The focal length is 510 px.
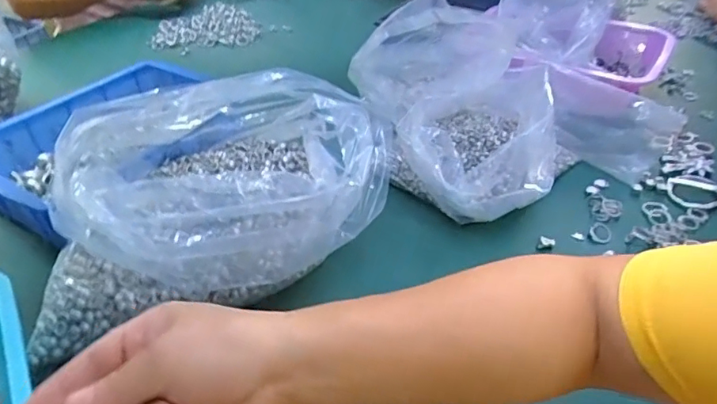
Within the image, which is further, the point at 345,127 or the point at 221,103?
the point at 221,103

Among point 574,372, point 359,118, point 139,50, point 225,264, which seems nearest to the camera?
point 574,372

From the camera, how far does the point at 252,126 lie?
1.845 feet

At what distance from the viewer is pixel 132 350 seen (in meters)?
0.265

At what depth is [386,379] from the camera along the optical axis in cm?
27.0

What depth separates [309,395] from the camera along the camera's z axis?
26.2 centimetres

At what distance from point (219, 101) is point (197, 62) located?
1.767 ft

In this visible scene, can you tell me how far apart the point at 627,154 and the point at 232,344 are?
59.8 cm

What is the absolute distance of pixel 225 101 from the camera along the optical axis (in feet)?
1.732

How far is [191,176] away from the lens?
52.2 cm

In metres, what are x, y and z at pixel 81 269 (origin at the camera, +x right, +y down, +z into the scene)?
(-0.253, 0.062, 0.469)

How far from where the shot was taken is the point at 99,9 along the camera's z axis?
46.31 inches

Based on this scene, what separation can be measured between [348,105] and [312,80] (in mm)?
45

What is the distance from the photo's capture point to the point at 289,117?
0.532 meters

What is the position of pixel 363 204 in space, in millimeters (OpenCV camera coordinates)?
(5, 3, 502)

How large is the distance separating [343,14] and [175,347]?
1.046 metres

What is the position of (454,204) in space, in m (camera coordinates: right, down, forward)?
(0.104, 0.003, 0.553)

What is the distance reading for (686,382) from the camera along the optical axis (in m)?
0.257

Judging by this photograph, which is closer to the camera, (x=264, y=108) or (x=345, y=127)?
(x=345, y=127)

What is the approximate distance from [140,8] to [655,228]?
1.121 m

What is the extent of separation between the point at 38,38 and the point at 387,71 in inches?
38.90

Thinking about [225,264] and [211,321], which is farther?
[225,264]

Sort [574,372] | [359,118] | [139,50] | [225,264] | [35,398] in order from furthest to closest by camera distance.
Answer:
1. [139,50]
2. [359,118]
3. [225,264]
4. [574,372]
5. [35,398]
